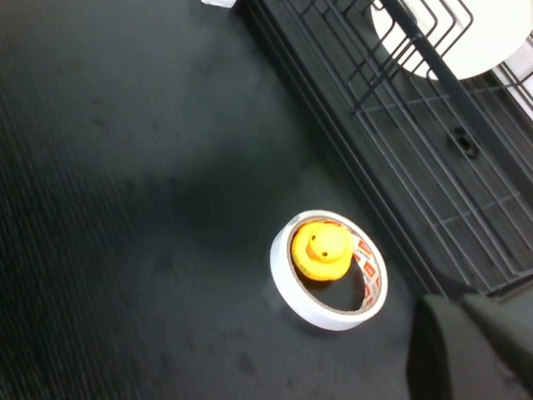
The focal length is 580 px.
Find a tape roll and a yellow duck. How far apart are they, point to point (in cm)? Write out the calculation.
Tape roll: at (299, 300), depth ≈ 42.9 cm
Yellow duck: at (322, 249), depth ≈ 43.4 cm
Gap across the image ≈ 4.2 cm
Depth gap = 43.4 − 42.9 = 0.5 cm
Straight-line distance = √(gap across the image² + depth gap²) = √(4.2² + 0.5²) = 4.2 cm
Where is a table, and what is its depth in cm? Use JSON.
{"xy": [94, 181], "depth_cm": 42.1}
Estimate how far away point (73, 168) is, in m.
0.42
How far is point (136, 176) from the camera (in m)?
0.44
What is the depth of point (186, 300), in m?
0.40
